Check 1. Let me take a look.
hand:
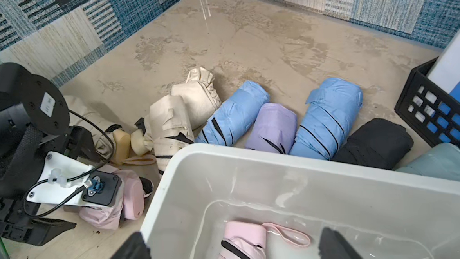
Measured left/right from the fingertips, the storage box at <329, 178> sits nine centimetres right.
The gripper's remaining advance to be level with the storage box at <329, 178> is thirteen centimetres.
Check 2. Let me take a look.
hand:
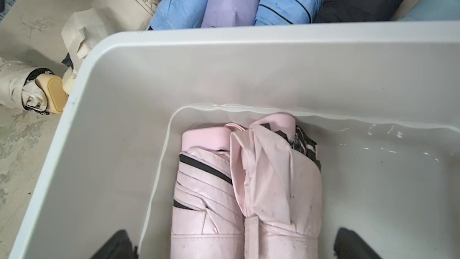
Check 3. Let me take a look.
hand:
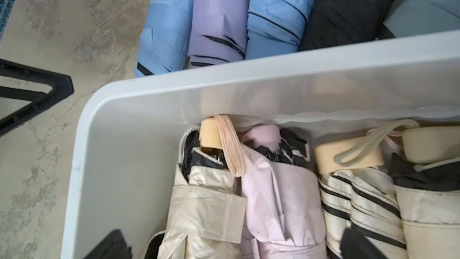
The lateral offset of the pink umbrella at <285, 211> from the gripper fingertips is four centimetres right.
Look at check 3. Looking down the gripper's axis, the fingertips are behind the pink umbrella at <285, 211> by eight centimetres.
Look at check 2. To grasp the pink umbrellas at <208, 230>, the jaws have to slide left.
